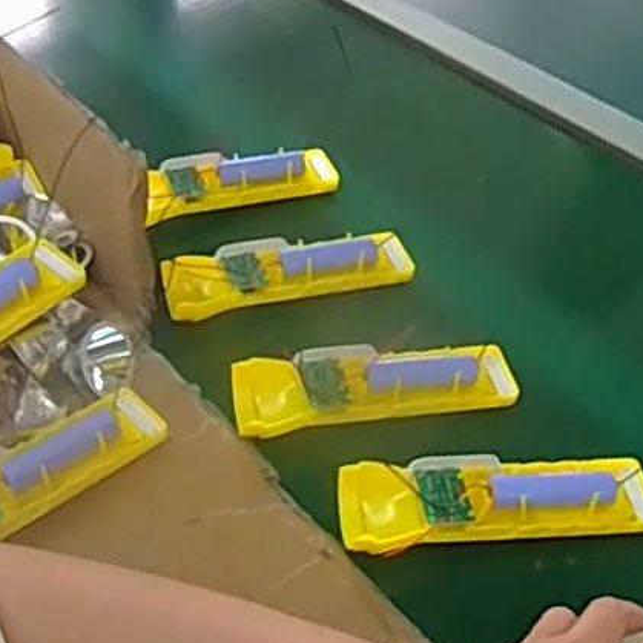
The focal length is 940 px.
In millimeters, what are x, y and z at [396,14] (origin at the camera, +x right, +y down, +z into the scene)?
(68, -279, 883)

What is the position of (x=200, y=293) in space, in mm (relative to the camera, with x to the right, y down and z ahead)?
(-75, -16, 575)

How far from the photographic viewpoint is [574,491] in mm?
472

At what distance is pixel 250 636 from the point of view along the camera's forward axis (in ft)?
1.092

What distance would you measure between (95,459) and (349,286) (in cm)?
20.7

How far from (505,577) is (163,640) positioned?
0.714 feet

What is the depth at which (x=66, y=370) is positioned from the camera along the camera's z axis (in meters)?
0.520

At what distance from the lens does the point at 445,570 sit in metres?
0.486

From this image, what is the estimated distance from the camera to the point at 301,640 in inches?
13.29

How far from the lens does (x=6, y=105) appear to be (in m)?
0.568

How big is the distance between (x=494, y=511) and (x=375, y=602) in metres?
0.076

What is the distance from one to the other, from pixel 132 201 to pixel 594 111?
41.3cm

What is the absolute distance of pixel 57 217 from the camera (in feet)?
1.763

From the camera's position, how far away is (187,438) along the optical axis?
0.505m

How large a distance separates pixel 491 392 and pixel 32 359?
0.254m

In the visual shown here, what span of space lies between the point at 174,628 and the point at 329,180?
0.413 metres

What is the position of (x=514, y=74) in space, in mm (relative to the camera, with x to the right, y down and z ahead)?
(158, -201, 793)

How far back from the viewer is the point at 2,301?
485 millimetres
